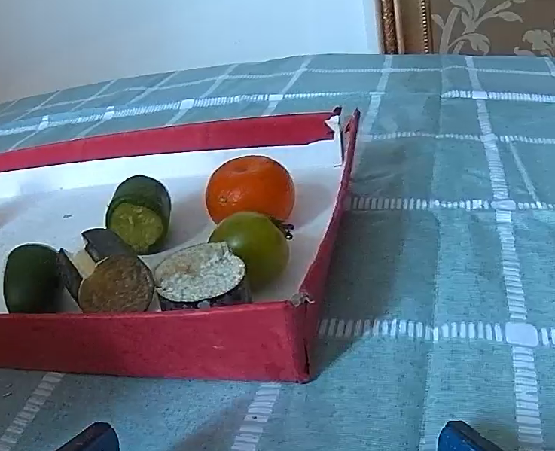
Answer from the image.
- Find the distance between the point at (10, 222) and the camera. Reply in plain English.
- The camera is 34.2cm from the point at (10, 222).
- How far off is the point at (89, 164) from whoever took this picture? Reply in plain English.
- Somewhere near 36.6cm.
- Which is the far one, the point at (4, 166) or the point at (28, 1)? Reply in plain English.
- The point at (28, 1), I'd say.
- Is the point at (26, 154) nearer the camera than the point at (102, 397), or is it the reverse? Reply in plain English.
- the point at (102, 397)
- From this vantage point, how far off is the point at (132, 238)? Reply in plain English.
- About 27.5cm from the camera.
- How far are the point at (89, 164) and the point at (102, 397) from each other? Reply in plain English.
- I'd say 21.2cm.
